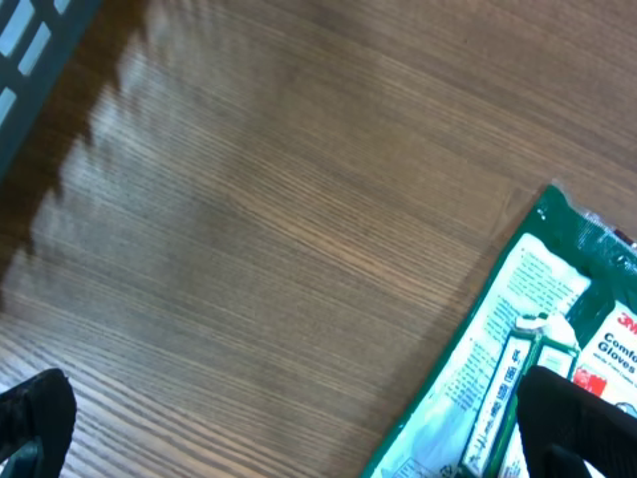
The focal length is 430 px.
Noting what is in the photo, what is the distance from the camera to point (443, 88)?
0.29 metres

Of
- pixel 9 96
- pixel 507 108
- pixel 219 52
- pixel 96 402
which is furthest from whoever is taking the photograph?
pixel 507 108

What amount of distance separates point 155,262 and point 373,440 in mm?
173

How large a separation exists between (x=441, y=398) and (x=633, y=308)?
5.47 inches

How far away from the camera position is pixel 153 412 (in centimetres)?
25.0

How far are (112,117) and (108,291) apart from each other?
10.7 cm

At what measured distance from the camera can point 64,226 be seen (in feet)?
0.82

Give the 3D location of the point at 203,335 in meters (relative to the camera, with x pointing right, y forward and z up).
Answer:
(-0.070, 0.257, -0.058)

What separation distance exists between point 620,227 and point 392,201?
0.16m

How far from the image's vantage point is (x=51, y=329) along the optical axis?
0.24 m

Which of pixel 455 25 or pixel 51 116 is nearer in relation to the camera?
pixel 51 116

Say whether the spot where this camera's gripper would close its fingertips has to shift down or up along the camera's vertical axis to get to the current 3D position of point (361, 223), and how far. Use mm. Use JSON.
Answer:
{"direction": "up", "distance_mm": 44}

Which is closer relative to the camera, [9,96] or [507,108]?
[9,96]

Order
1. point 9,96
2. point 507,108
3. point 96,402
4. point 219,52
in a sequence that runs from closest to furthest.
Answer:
point 9,96 < point 96,402 < point 219,52 < point 507,108

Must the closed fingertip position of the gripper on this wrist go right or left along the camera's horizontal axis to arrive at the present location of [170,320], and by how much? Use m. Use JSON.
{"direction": "left", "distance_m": 0.084}

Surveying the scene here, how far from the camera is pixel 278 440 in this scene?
0.26 m

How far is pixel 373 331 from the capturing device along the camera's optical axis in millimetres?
272

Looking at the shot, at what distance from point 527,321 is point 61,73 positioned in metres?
0.33

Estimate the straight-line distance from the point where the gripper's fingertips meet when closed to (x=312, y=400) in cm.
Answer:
18.1

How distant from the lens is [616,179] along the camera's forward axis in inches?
12.07

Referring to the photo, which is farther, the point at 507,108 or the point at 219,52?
the point at 507,108

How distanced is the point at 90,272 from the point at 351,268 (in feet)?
0.52

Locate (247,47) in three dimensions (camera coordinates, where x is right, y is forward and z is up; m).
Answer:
(-0.046, 0.277, 0.124)

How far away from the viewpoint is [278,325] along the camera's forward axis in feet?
0.87

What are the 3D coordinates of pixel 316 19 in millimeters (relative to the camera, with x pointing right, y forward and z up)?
(-2, 285, 146)

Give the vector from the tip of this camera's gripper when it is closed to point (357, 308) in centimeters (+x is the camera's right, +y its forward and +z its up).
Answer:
(2.9, 17.7, -1.0)

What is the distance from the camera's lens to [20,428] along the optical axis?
73mm
